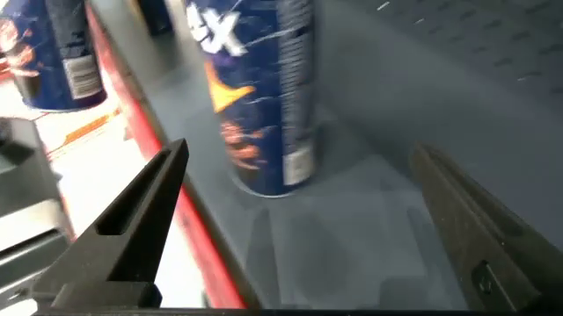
1. Say how far point column 409, row 262 is from point column 487, row 53.
[A] 36.8 cm
[B] 21.4 cm
[C] 63.3 cm
B
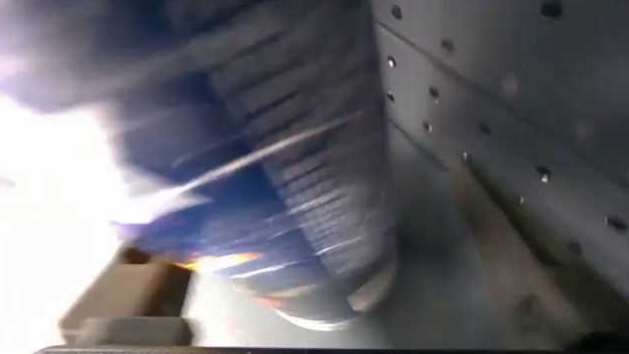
2. Say how far point column 207, row 285 is from point column 105, row 292.
[A] 15.3 cm
[B] 9.7 cm
B
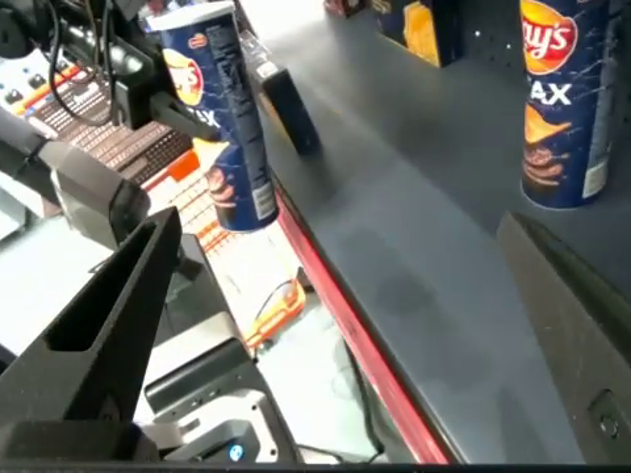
3. Say how far point column 341, row 142 is from point column 154, row 46.
[A] 42.1 cm
[B] 24.4 cm
B
